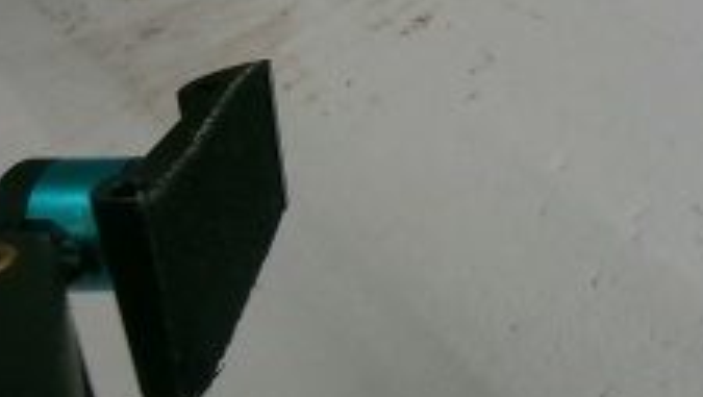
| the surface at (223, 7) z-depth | 27.8 centimetres. |
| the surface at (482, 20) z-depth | 26.0 centimetres. |
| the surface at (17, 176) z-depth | 9.3 centimetres. |
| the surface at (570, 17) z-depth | 25.6 centimetres. |
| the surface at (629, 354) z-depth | 17.6 centimetres. |
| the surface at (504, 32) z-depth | 25.4 centimetres. |
